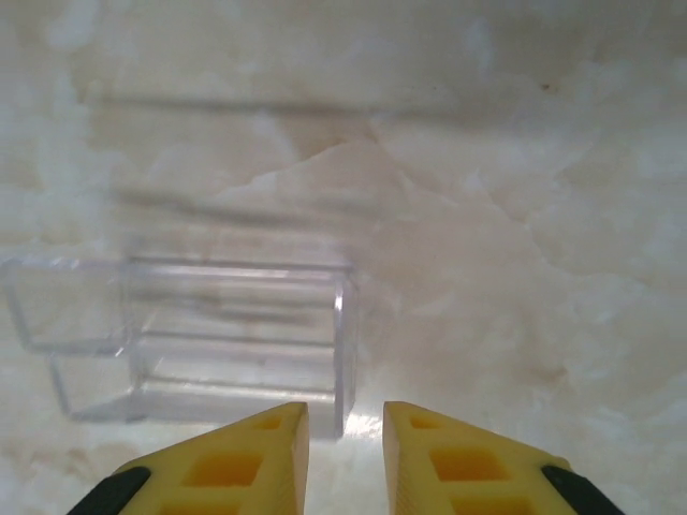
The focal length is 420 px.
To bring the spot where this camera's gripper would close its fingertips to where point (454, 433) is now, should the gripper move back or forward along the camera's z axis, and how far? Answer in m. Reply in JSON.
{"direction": "back", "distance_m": 0.020}

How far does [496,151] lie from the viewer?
6.47 inches

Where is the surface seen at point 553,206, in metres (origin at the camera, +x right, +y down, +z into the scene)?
(0.084, -0.022, 0.167)

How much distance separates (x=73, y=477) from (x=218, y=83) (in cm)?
21.1

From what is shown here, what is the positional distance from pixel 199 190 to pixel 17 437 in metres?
0.164

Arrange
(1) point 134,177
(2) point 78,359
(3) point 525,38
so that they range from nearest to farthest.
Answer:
(3) point 525,38 → (1) point 134,177 → (2) point 78,359

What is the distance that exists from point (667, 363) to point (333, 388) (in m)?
0.145

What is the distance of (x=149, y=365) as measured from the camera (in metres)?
0.198

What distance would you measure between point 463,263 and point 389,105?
0.230 feet

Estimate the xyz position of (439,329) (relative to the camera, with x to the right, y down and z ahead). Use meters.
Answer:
(0.042, 0.029, 0.183)

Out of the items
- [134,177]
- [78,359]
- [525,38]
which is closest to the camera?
[525,38]

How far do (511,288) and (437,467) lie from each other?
0.121 meters

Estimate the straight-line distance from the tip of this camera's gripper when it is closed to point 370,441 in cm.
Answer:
11.7

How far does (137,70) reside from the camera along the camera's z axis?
0.168 metres

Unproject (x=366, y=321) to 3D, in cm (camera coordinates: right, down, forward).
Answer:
(1.0, 2.6, 18.5)

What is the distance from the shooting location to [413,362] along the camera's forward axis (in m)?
0.187

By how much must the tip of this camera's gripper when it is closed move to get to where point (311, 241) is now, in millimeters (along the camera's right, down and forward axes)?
(-14, -44, 85)

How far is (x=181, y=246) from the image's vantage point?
18.3 centimetres

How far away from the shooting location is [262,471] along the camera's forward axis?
0.207 feet

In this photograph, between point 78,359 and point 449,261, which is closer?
point 449,261

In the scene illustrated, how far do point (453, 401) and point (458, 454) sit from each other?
5.03 inches

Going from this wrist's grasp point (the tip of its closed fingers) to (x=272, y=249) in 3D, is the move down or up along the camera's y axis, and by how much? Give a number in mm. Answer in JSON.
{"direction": "up", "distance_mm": 41}

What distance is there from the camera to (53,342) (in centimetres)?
19.9

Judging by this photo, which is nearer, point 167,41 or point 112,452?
point 167,41

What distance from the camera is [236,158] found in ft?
0.566

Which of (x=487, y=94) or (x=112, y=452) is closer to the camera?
(x=487, y=94)

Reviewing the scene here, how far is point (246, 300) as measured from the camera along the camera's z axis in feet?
0.612
